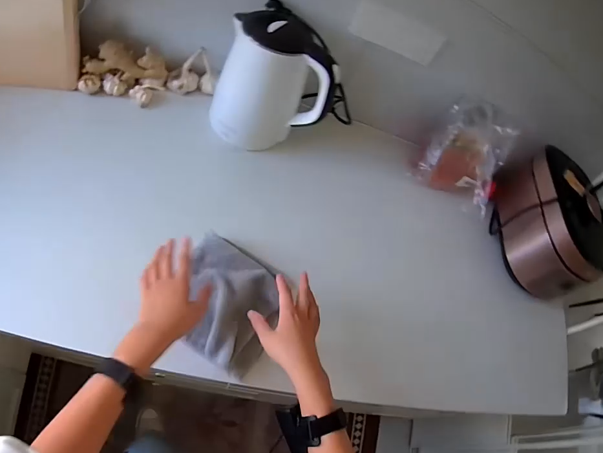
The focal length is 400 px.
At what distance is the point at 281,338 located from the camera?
0.468m

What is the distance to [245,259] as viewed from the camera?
2.002 feet

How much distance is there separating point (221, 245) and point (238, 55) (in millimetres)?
314

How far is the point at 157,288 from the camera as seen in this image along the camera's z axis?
0.465 m

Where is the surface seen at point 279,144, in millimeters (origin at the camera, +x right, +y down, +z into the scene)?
(-40, -163, 792)

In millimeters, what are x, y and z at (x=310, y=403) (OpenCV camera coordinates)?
(17, 193, 414)

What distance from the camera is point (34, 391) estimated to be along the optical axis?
1.000 meters

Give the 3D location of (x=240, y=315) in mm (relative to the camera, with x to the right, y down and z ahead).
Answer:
(-90, 132, 581)

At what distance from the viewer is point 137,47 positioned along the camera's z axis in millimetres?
672

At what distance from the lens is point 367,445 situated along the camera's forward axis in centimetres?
133.2

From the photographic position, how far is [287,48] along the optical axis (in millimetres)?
573

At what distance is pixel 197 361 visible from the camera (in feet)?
1.762

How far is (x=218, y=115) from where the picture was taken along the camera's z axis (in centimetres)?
72.0

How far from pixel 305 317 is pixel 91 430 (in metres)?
0.294
